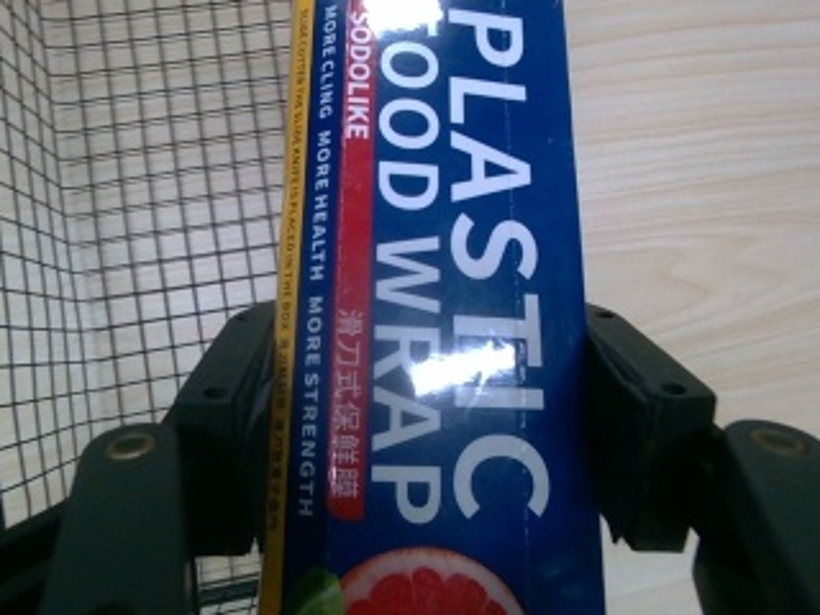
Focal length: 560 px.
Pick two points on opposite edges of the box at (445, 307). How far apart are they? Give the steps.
Actual span ≈ 4.9 cm
Edges: (278, 307), (582, 307)
Span in the image = 582 - 278 = 304 px
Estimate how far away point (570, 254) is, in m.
0.09
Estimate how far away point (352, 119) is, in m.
0.09
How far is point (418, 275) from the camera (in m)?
0.09
